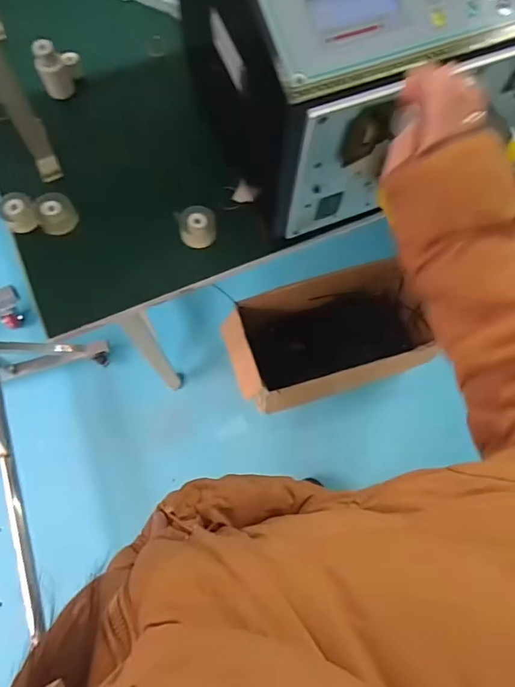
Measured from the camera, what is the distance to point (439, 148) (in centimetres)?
33.4

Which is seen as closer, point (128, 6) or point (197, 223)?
point (197, 223)

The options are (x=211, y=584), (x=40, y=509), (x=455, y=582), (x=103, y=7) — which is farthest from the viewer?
(x=40, y=509)

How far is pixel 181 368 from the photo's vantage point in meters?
1.442

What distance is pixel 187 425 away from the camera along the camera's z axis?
141.5cm

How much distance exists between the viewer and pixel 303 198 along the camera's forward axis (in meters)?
0.604

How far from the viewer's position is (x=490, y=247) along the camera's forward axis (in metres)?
0.334

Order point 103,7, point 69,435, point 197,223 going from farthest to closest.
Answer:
point 69,435 > point 103,7 > point 197,223

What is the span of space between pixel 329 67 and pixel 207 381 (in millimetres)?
1103

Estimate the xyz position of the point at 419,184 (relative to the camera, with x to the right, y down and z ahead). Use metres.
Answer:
(0.125, -0.122, 0.348)

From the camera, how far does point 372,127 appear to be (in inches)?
20.67

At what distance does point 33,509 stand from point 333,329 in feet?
3.186

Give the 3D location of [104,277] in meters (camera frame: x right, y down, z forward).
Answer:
(-0.273, -0.118, 0.805)

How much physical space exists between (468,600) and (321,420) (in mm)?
1155

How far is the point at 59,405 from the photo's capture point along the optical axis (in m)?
1.276

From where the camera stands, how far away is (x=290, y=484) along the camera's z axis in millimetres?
389

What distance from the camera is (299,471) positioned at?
4.408 ft

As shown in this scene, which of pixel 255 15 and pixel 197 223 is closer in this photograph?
pixel 255 15

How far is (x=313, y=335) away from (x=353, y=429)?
31.9cm

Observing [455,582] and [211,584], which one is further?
[211,584]

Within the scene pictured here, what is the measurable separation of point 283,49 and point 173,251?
0.494 metres

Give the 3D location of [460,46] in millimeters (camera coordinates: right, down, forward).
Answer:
(217, -318, 484)

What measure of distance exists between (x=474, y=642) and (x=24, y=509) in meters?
1.193
